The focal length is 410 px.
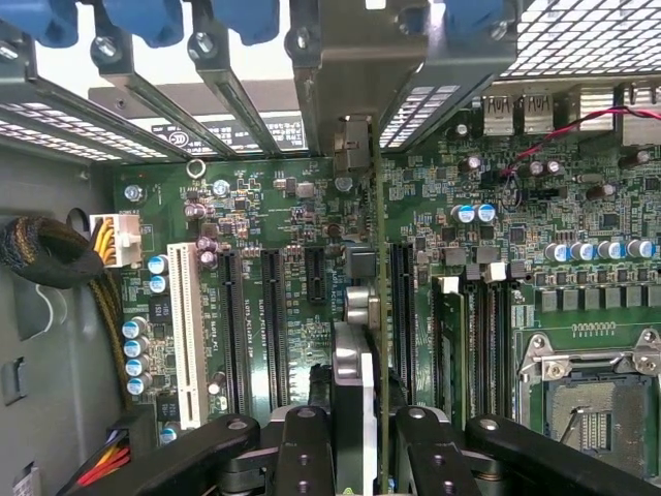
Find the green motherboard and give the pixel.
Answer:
[310,226]

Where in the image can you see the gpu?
[352,381]

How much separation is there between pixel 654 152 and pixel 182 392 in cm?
25.2

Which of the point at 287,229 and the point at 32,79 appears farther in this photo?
the point at 287,229

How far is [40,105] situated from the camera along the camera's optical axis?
10.1 cm

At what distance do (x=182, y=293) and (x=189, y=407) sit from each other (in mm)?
53

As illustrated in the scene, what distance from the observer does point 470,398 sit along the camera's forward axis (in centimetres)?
20.0

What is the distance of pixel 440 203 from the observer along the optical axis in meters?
0.195

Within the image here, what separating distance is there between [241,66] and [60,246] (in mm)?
106

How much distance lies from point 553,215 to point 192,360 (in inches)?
7.27

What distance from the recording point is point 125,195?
0.633 ft

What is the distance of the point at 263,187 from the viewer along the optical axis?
0.194 m

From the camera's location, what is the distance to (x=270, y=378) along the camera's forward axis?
0.198 metres

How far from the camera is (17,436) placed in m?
0.139

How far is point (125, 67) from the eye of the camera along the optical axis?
0.278 feet

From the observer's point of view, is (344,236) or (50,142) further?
(344,236)

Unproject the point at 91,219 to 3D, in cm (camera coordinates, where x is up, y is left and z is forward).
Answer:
(1.4, 10.0, 17.0)

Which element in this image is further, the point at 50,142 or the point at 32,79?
the point at 50,142

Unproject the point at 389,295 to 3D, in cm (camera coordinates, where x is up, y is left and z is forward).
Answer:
(-2.0, -2.9, 19.4)

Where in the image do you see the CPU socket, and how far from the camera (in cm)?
[589,402], 20.0 cm
